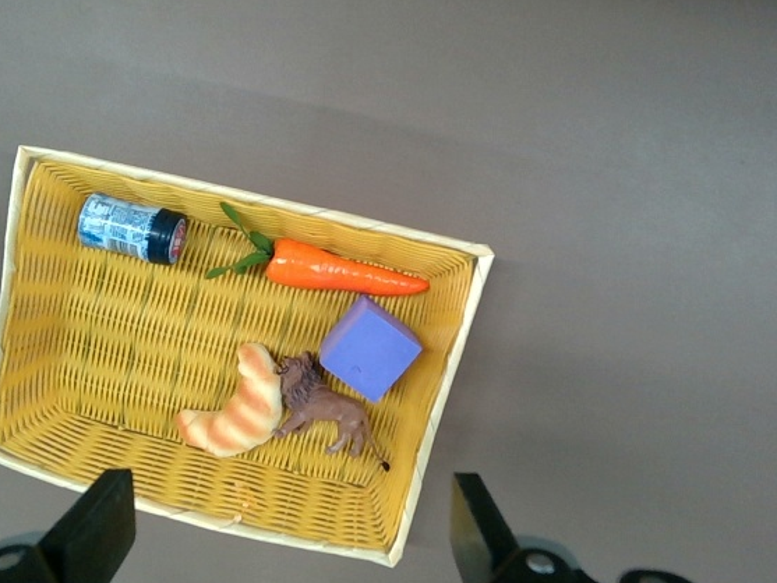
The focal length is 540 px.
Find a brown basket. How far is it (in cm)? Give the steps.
Position in the image: (112, 341)
Edge pixels: (184, 521), (257, 196)
Size in pixels = sqrt((257 - 184)^2 + (521 - 196)^2) = 333 px
Physical size ≈ 28.8 cm
Depth = focal length * physical size / size in pixels = 540 * 28.8 / 333 = 46.7 cm
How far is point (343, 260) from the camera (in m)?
0.468
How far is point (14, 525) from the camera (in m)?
0.548
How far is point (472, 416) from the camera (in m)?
0.510
